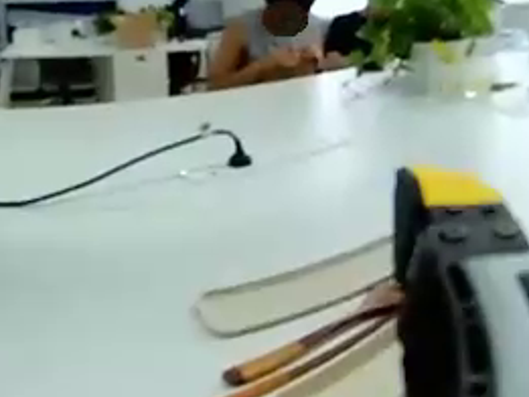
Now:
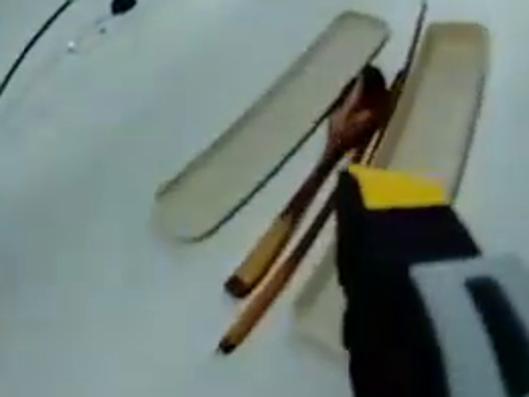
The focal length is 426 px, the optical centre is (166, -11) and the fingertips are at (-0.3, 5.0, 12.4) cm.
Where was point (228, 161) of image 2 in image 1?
[275, 292]
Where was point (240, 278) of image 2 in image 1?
[240, 371]
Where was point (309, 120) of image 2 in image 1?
[351, 289]
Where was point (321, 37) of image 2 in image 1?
[390, 236]
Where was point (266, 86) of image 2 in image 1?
[328, 256]
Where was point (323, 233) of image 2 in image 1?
[326, 364]
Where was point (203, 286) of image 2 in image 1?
[205, 368]
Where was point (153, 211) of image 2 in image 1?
[195, 304]
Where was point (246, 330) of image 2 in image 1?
out of view
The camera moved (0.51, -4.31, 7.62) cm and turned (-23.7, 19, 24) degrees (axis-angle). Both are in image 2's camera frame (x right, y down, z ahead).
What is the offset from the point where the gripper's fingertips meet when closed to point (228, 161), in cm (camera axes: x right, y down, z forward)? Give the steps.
Same point in image 1: (275, 292)
Lens distortion: too large to triangulate
Depth ≈ 28.2 cm
Right of the camera ≈ 4.4 cm
Down from the camera ≈ 12.2 cm
From the fingertips = (right, down, depth) - fingertips = (4.4, 12.2, 28.2) - (-0.3, 5.0, 12.4) = (4.7, 7.2, 15.8) cm
Between the fingers? no
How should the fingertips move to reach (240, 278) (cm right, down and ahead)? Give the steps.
Same point in image 1: (240, 371)
Lens distortion: too large to triangulate
Depth ≈ 19.3 cm
Right of the camera ≈ 4.1 cm
Down from the camera ≈ 16.0 cm
From the fingertips = (right, down, depth) - fingertips = (4.1, 16.0, 19.3) - (-0.3, 5.0, 12.4) = (4.4, 11.0, 6.9) cm
Between the fingers? no
